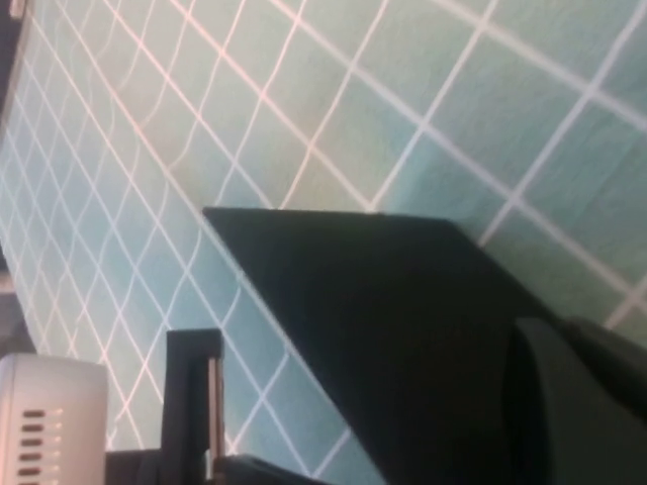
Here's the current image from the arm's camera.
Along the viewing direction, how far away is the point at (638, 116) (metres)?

Around 0.174 metres

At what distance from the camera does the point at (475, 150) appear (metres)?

Around 0.215 metres

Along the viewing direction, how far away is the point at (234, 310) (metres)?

Around 0.321 metres

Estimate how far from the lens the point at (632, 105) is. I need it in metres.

Around 0.175 metres

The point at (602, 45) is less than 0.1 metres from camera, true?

No

